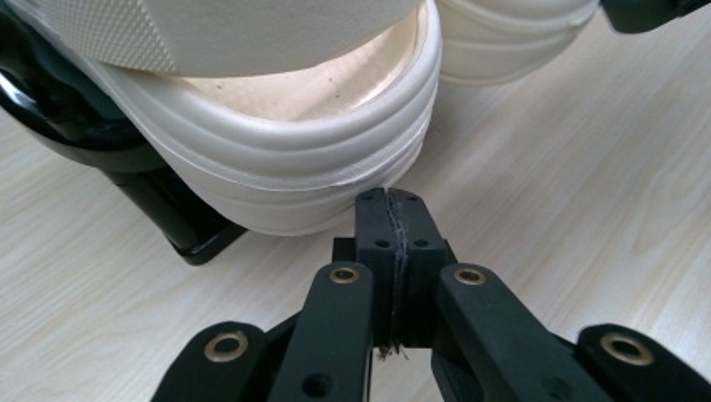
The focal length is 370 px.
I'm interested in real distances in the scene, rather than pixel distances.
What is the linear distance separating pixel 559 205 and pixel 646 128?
9.6 cm

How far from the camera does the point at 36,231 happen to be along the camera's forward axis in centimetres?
26.4

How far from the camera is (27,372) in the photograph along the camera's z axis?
204mm

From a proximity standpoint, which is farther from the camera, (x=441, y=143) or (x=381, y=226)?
(x=441, y=143)

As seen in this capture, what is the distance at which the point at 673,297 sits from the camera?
184mm

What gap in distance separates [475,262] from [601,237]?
7.4 cm

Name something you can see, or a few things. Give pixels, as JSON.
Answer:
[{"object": "heels", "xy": [289, 161]}]

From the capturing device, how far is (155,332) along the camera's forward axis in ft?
0.68

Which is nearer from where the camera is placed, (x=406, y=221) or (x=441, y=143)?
(x=406, y=221)

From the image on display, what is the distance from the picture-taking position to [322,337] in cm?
5.6

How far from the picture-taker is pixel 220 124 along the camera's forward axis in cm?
8.2

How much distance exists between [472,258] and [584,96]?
0.17 meters

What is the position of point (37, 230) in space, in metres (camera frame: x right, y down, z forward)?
(-0.233, 0.021, 0.265)

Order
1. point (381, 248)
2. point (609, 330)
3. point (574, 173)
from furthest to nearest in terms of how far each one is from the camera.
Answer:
point (574, 173) → point (381, 248) → point (609, 330)

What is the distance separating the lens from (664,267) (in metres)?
0.19

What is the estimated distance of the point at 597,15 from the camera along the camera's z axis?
329mm

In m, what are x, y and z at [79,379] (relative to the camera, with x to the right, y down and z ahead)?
(-0.151, 0.098, 0.198)

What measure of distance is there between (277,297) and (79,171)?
21.6cm
